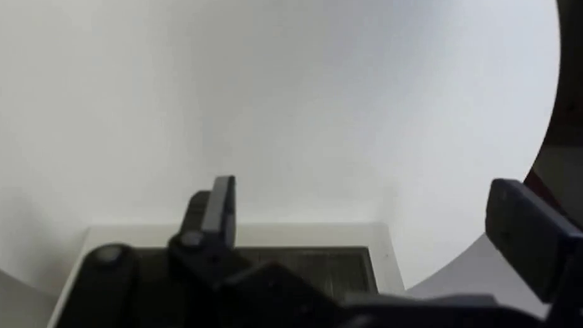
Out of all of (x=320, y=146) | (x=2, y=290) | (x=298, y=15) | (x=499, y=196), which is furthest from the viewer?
(x=2, y=290)

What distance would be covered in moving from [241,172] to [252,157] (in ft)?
0.10

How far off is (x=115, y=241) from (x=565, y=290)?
65.5 centimetres

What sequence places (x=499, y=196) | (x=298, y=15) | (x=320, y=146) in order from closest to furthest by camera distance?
(x=499, y=196)
(x=298, y=15)
(x=320, y=146)

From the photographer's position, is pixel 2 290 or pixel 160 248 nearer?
pixel 160 248

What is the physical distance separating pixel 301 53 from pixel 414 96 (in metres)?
0.14

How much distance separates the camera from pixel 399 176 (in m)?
0.62

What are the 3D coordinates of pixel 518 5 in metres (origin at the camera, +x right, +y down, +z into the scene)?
(0.234, -0.165, 0.480)

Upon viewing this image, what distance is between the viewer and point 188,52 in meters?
0.51

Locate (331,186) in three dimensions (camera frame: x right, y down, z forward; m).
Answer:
(0.055, 0.030, 0.632)

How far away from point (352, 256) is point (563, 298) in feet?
1.82

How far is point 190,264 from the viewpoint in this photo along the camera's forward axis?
0.11 m

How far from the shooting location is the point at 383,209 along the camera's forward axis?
2.172 feet

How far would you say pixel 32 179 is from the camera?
63.3cm

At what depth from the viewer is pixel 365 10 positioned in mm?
481

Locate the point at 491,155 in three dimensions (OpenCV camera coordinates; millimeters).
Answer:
(257, -12, 603)

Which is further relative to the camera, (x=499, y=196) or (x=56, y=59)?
(x=56, y=59)

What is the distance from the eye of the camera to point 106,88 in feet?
1.76

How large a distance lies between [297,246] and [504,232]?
51.0 cm

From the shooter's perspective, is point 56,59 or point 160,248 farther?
point 160,248

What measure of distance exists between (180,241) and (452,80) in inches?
19.05

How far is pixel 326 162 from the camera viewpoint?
1.986ft

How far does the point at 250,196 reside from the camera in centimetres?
64.2
